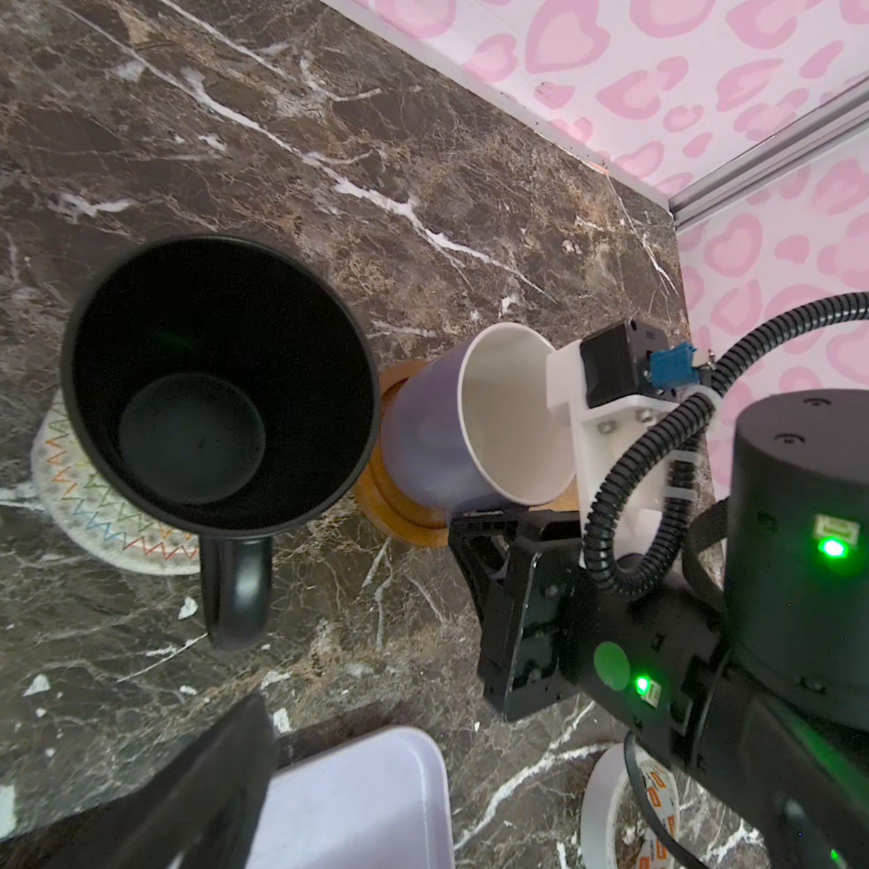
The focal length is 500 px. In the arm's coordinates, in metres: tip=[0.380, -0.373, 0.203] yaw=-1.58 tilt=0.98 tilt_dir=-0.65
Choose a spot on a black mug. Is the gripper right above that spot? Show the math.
Black mug: at (213, 382)
Spot straight below the gripper: (225, 645)
Offset right in the picture ≈ -0.023 m
Offset up in the picture ≈ 0.112 m
Picture right, in the arm's axes = (cos(yaw), sin(yaw)) = (cos(-1.58), sin(-1.58)) = (-0.009, -1.000)
Picture up, in the arm's axes = (-sin(yaw), cos(yaw)) = (1.000, -0.009)
Move = offset right · picture right + offset up · picture up = -0.023 · (-0.009, -1.000) + 0.112 · (1.000, -0.009) = (0.112, 0.022) m
Goal = tip + move = (0.380, -0.373) + (0.112, 0.022) = (0.492, -0.351) m
Distance to move = √(0.112² + 0.022²) = 0.114 m
Lined up (within 0.02 m)? 0.114 ≥ 0.02, so no
